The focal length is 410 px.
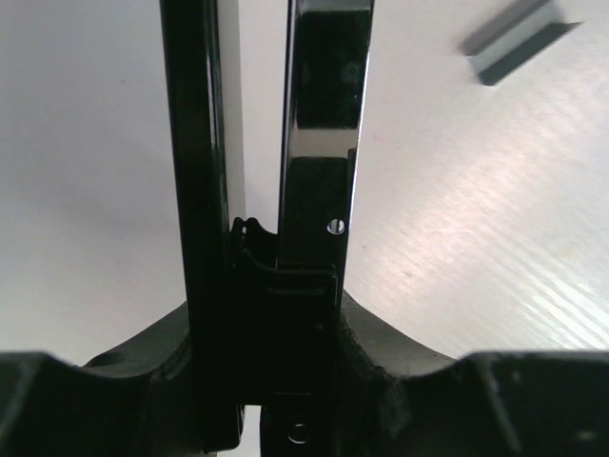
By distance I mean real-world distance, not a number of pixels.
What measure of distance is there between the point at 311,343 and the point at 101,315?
0.14 m

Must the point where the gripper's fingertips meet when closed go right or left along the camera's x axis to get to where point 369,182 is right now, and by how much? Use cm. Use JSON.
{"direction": "right", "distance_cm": 3.7}

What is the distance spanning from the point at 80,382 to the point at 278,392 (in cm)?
5.6

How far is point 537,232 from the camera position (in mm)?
173

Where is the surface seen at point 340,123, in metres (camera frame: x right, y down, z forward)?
(0.006, -0.019, 0.074)

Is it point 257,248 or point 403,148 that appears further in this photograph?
point 403,148

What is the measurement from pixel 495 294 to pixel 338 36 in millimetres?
151

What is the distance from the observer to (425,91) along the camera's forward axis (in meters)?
0.15

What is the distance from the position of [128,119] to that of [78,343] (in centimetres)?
11.1

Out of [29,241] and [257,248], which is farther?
[29,241]

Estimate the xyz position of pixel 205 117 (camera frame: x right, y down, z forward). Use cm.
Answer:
(-1.6, -1.8, 6.6)

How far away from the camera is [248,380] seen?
0.09 m

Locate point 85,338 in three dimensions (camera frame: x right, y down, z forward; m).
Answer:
(-0.104, 0.052, 0.186)

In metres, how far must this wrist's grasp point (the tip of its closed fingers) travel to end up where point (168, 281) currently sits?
0.06

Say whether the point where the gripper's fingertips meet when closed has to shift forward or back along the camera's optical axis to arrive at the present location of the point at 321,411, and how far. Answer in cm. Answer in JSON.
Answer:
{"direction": "back", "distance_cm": 5.7}

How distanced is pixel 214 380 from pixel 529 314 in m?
0.16

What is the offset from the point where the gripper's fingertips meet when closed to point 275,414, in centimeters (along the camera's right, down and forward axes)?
(0.6, 2.3, -5.7)

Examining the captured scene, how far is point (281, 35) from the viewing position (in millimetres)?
141

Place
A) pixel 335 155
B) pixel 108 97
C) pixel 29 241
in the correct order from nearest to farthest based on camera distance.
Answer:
pixel 335 155
pixel 108 97
pixel 29 241

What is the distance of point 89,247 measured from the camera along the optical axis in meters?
0.17

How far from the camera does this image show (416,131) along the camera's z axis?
155 millimetres

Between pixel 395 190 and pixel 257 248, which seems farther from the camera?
pixel 395 190

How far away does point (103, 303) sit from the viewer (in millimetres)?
179

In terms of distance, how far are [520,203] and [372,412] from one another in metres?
0.14

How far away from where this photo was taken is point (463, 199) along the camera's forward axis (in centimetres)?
16.6

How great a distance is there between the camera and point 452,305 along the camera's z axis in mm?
185

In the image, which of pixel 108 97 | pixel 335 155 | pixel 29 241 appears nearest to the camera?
pixel 335 155
